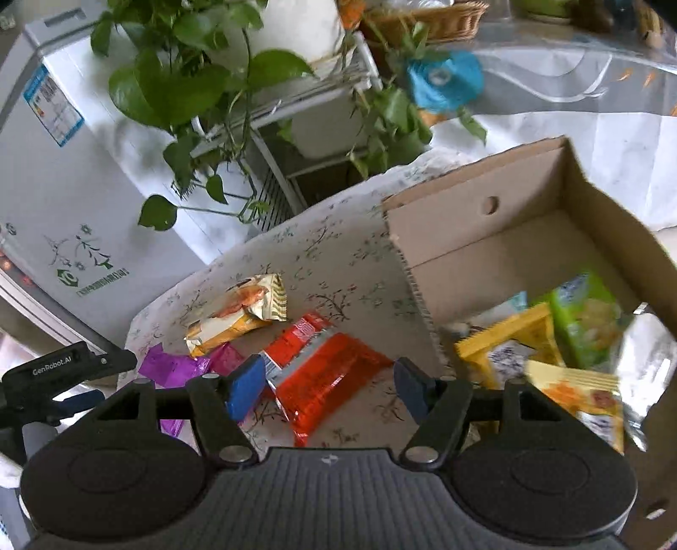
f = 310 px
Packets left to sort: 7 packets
Tell me the distance from the viewpoint to the cardboard box at (487, 229). Use centimeters. Roughly is fine. Number only.
25
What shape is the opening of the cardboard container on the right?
Its opening is rectangular.
Distance from camera to the red packet at (326, 377): does it exceed 14 cm? Return a boolean.
true
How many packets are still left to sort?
There are 7 packets left to sort.
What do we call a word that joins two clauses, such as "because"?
It is called a conjunction.
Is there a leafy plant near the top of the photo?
Yes, a plant with green leaves hangs down near the top.
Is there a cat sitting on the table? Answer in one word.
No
